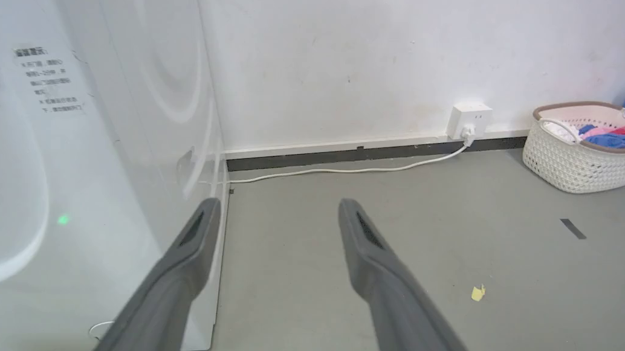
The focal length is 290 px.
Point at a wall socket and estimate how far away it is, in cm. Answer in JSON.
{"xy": [473, 113], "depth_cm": 79.0}
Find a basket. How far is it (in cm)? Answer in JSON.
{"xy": [586, 167], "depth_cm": 67.0}
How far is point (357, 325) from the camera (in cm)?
52.6
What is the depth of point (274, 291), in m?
0.588
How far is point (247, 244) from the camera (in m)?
0.685
